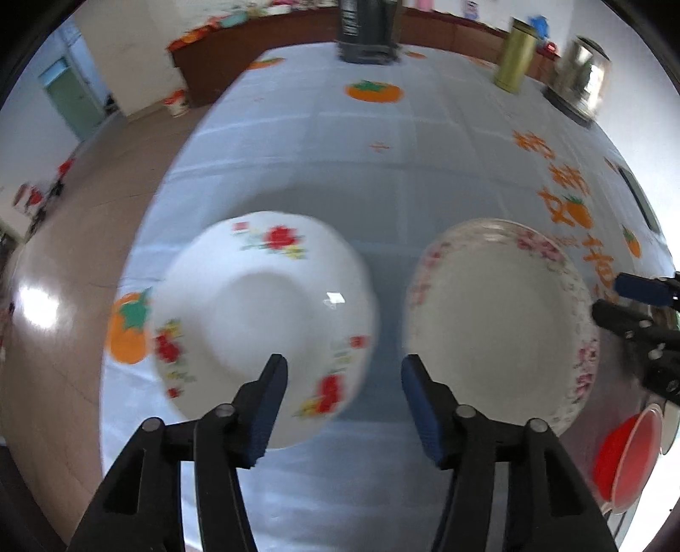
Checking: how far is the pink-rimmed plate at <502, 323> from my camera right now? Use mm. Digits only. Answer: 184
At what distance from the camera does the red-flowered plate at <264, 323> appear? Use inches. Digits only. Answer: 7.8
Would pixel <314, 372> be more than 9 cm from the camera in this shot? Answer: Yes.
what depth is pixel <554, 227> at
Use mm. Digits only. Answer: 219
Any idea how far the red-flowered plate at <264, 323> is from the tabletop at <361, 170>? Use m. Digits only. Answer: 0.181
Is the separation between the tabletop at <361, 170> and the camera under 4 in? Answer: No.
